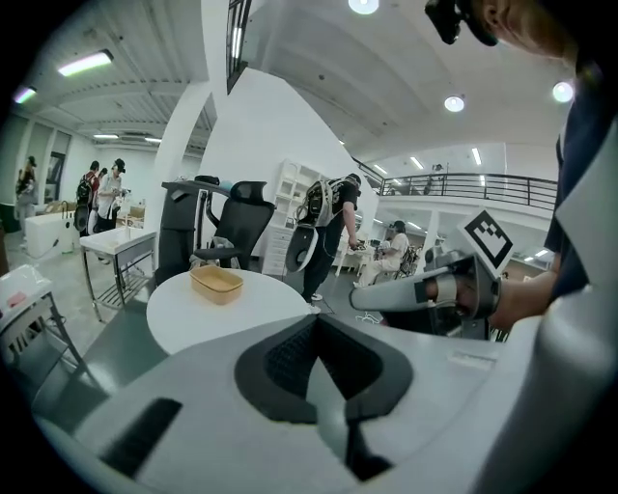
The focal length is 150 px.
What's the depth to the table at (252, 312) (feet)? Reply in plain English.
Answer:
Its depth is about 1.3 feet.
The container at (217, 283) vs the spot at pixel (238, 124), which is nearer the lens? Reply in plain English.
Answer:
It looks like the container at (217, 283) is nearer.
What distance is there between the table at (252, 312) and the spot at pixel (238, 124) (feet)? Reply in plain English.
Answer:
It comes to 9.7 feet.
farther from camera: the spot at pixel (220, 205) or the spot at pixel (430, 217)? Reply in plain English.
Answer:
The spot at pixel (430, 217), it's more distant.
